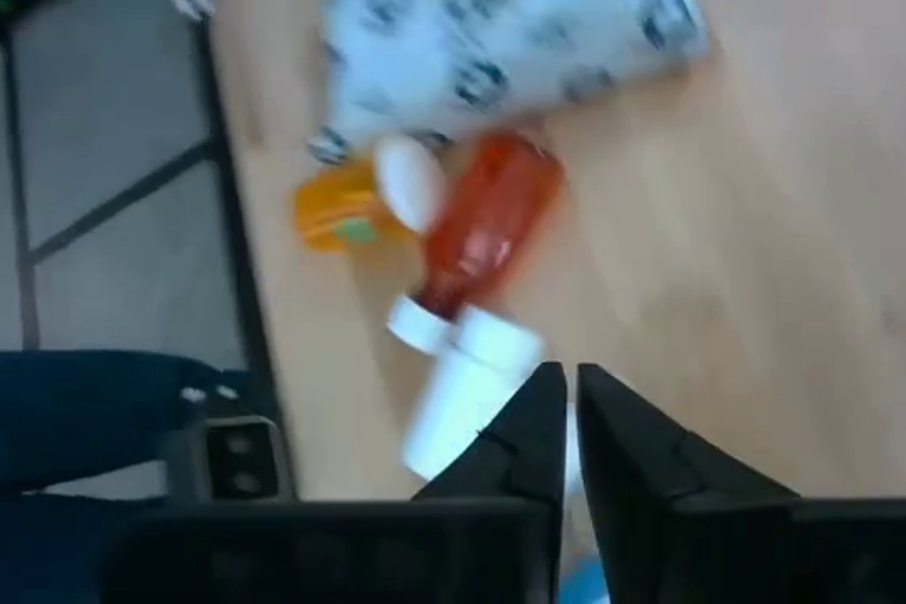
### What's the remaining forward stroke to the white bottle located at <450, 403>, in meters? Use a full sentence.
For the fingertips to be even with the white bottle located at <450, 403>, the arm must advance 0.09 m.

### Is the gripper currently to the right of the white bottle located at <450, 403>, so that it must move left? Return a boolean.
true

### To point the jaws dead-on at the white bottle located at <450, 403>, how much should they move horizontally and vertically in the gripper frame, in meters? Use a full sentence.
To line the gripper up with the white bottle located at <450, 403> in its own frame, it should move 0.04 m to the left and 0.05 m down.

